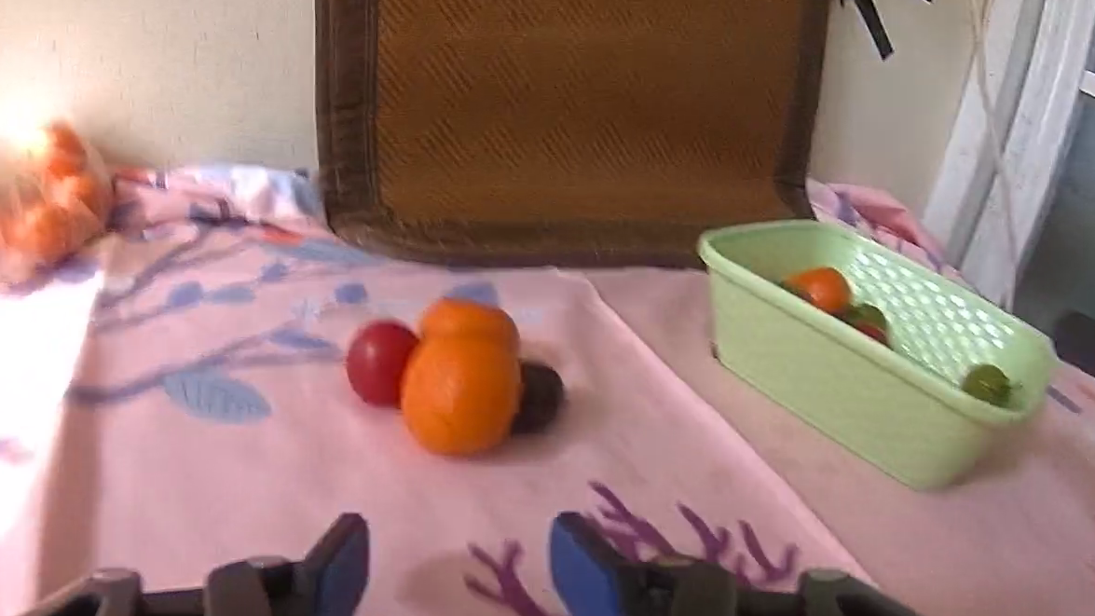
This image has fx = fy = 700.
Query: Imagine someone sliding the orange at 460,385 over to the light green tray at 896,405. Right or left, in the image?
Result: Right.
Query: camera fixed. does the red tomato at 377,355 move left or right to get centred horizontally?
Result: Right.
Query: Is the gripper opening of 10 millimeters wide enough to fit around the orange at 460,385? Answer yes or no.
Result: No.
